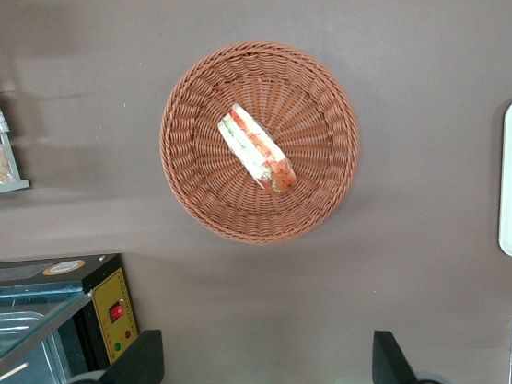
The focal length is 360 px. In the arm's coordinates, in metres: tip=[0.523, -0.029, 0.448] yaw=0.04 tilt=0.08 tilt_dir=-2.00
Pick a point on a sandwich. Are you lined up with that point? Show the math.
Sandwich: pixel (258, 149)
Spot straight below the gripper: (297, 191)
Offset right in the picture ≈ -0.049 m
Offset up in the picture ≈ 0.071 m
Picture right, in the arm's axes = (cos(yaw), sin(yaw)) = (cos(0.04), sin(0.04)) = (0.999, 0.040)
Picture up, in the arm's axes = (-sin(yaw), cos(yaw)) = (-0.040, 0.999)
Move = offset right × picture right + offset up × picture up = -0.049 × (0.999, 0.040) + 0.071 × (-0.040, 0.999) = (-0.052, 0.069) m
New position = tip + move = (0.523, -0.029) + (-0.052, 0.069) = (0.471, 0.040) m
Distance to move = √((-0.052)² + 0.069²) = 0.086 m
Lined up (within 0.02 m)? 0.086 ≥ 0.02, so no
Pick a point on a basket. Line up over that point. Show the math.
Basket: pixel (180, 172)
Spot straight below the gripper: (297, 191)
Offset right in the picture ≈ -0.181 m
Offset up in the picture ≈ 0.035 m
Picture right, in the arm's axes = (cos(yaw), sin(yaw)) = (cos(0.04), sin(0.04)) = (0.999, 0.040)
Picture up, in the arm's axes = (-sin(yaw), cos(yaw)) = (-0.040, 0.999)
Move = offset right × picture right + offset up × picture up = -0.181 × (0.999, 0.040) + 0.035 × (-0.040, 0.999) = (-0.182, 0.028) m
New position = tip + move = (0.523, -0.029) + (-0.182, 0.028) = (0.341, -0.001) m
Distance to move = √((-0.182)² + 0.028²) = 0.184 m
Lined up already (within 0.02 m)? 0.184 ≥ 0.02, so no
